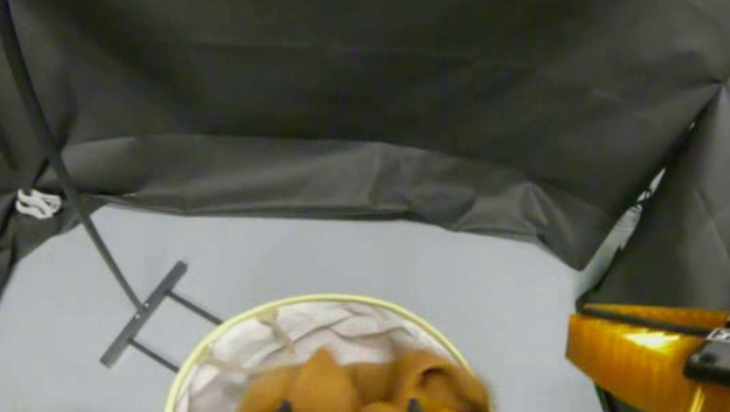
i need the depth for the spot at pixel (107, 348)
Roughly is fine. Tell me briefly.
I'd say 71 cm.

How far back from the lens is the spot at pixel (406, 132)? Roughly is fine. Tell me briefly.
About 83 cm from the camera.

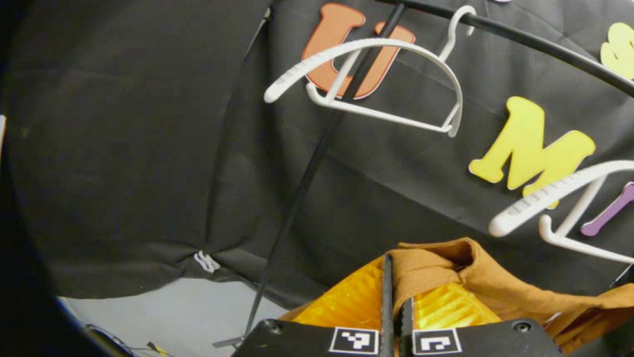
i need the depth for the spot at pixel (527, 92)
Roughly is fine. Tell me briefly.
I'd say 52 cm.

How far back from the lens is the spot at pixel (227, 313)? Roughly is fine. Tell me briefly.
About 88 cm from the camera.

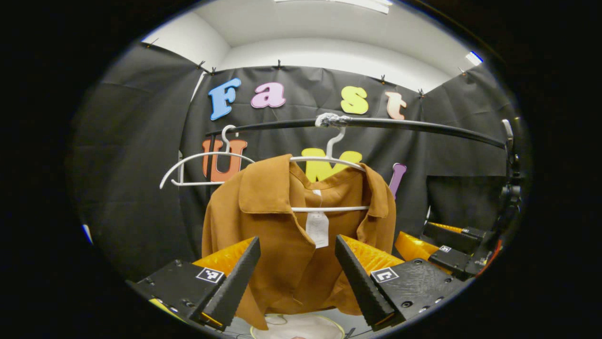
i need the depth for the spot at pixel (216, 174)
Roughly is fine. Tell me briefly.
I'd say 82 cm.

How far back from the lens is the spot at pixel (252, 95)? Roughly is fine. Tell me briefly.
About 87 cm from the camera.

